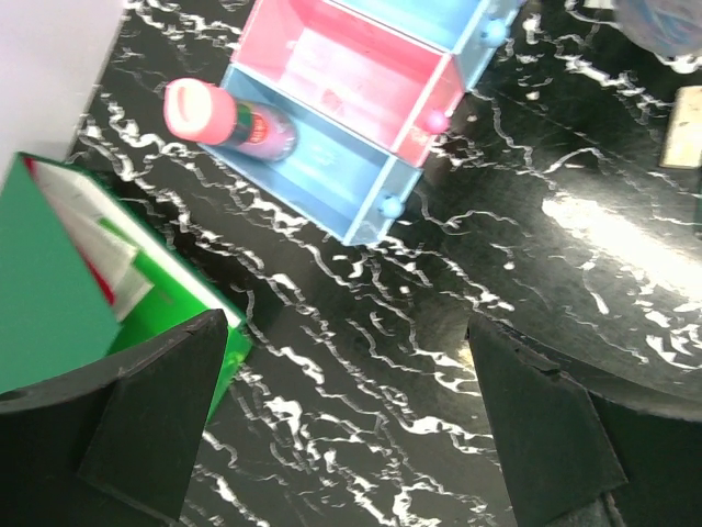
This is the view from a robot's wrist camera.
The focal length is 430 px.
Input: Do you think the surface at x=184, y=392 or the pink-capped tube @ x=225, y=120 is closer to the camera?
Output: The surface at x=184, y=392.
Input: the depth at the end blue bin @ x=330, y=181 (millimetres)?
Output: 399 mm.
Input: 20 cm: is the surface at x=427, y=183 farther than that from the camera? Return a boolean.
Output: True
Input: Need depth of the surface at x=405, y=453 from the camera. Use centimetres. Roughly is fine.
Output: 39 cm.
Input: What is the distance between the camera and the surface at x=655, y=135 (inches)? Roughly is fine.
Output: 12 in.
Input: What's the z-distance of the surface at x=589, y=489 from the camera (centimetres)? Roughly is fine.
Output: 8 cm.
